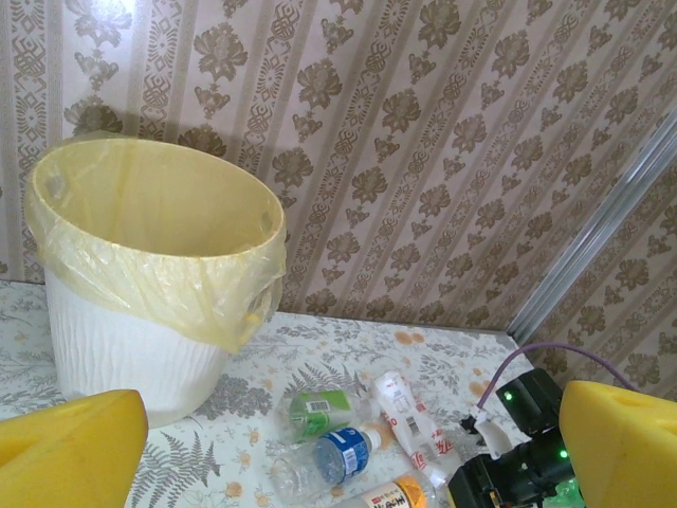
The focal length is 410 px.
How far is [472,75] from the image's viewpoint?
65.2cm

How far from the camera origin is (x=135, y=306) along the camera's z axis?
39.3 centimetres

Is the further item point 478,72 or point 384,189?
point 384,189

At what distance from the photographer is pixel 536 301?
1034 mm

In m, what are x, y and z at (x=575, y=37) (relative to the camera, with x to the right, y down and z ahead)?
(0.378, -0.350, 0.658)

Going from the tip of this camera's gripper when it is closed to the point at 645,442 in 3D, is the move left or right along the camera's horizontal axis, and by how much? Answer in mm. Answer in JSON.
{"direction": "right", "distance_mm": 48}

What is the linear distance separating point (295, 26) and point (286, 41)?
0.074ft

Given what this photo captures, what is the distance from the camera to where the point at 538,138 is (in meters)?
0.756

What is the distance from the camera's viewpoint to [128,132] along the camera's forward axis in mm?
571

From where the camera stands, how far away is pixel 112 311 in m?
0.402

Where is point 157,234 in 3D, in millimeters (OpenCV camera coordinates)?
(-279, -31, 620)

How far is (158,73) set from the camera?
1.764 feet

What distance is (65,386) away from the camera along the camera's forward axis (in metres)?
0.514

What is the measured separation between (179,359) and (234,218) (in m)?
0.217

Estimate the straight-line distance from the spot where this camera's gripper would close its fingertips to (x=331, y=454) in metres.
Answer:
0.511

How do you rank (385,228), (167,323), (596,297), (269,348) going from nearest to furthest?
1. (167,323)
2. (269,348)
3. (385,228)
4. (596,297)

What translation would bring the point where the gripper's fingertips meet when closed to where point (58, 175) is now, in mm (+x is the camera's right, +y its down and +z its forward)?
(-310, -121, 350)

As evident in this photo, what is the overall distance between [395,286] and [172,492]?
555mm

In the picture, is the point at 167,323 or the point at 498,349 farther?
the point at 498,349

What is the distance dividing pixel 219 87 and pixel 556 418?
2.006 feet

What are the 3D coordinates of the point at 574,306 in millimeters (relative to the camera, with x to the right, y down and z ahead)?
(548, 122, 963)

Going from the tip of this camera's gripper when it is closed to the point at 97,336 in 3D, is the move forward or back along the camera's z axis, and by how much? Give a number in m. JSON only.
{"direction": "forward", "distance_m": 0.334}

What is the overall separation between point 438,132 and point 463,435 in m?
0.528

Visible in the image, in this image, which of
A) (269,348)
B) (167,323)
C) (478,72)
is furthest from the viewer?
(269,348)

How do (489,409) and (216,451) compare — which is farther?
(489,409)

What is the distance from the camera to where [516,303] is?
1.041 m

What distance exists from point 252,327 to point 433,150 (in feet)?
1.428
